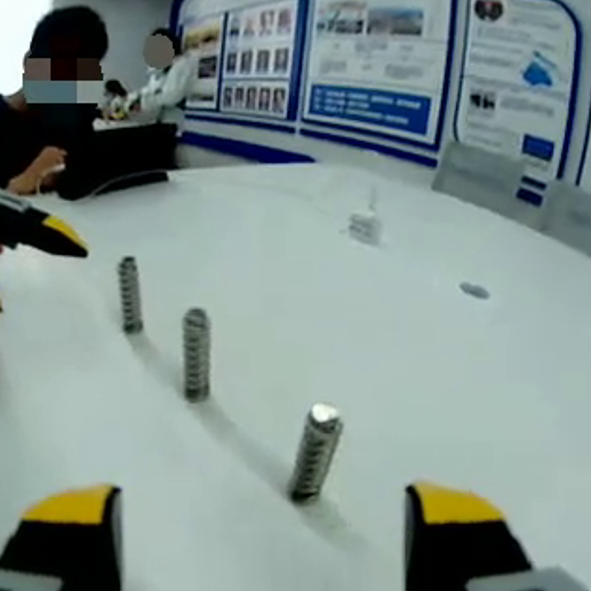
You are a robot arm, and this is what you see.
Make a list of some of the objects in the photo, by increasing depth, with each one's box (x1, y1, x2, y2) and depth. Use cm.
silver metal spring: [289, 403, 343, 503]; 14.9 cm
silver metal spring: [182, 308, 210, 402]; 21.0 cm
silver metal spring: [118, 257, 143, 334]; 26.3 cm
small white plastic object: [347, 186, 383, 246]; 49.8 cm
grey chair: [432, 143, 538, 225]; 163.8 cm
blue white wall poster: [182, 15, 223, 109]; 351.0 cm

